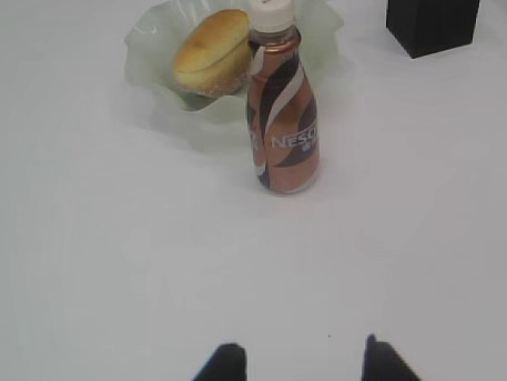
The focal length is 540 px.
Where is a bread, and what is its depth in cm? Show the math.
Position in the image: (210, 67)
Endpoints: (211, 16), (211, 96)
Apparent size = 96 − 16 = 80 px
Actual size ≈ 8.2 cm
Depth = focal length × actual size / apparent size = 540 × 8.2 / 80 = 55.4 cm
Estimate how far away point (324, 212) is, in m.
0.465
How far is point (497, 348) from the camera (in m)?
0.378
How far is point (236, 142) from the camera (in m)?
0.527
